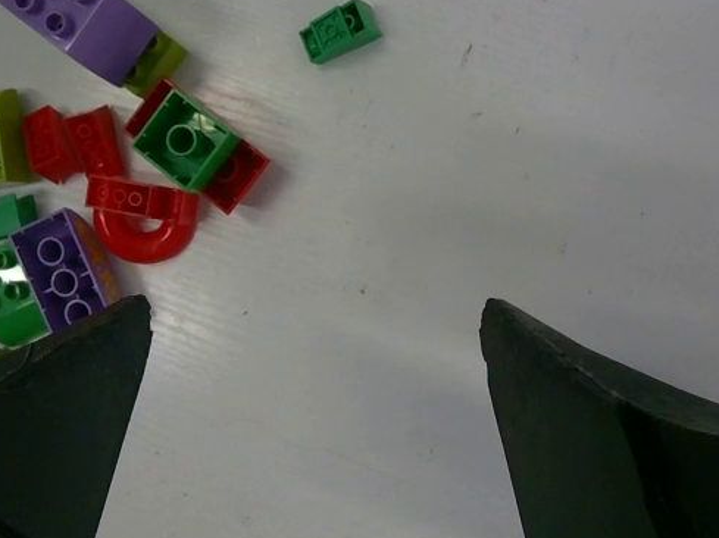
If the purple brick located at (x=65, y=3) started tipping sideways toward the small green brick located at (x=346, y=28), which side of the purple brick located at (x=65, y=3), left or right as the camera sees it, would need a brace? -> right
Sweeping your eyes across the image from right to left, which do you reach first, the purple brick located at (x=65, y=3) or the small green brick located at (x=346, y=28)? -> the small green brick
